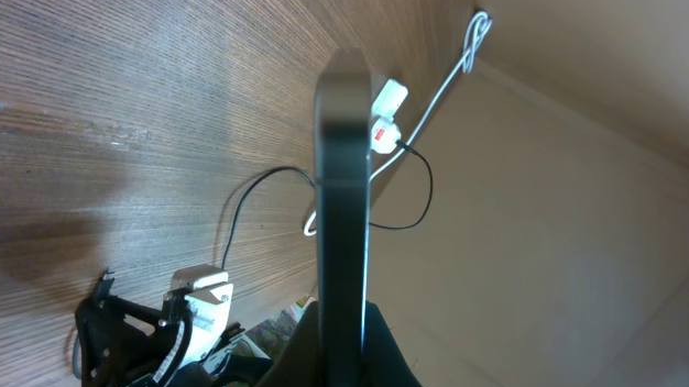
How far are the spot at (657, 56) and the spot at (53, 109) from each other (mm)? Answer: Approximately 692 millimeters.
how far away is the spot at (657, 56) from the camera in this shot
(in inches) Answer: Approximately 19.7 inches.
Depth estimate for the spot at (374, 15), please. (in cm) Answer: Approximately 40.3 centimeters.
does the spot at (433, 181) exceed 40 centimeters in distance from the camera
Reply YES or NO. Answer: YES.
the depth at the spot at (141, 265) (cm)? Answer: Approximately 33.5 centimeters.
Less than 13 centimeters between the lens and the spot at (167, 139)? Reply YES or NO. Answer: NO.
